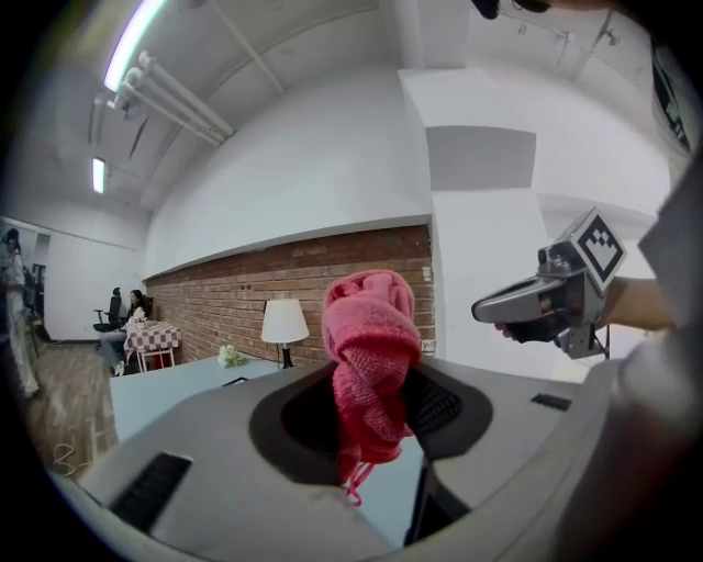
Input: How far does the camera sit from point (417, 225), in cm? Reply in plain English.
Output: From the lens, point (417, 225) is about 69.7 cm away.
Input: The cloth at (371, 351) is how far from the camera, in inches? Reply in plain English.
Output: The cloth at (371, 351) sits 3.1 in from the camera.
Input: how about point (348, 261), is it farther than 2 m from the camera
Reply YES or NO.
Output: NO.
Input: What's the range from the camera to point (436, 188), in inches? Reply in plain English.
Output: Measured from the camera, point (436, 188) is 19.6 in away.
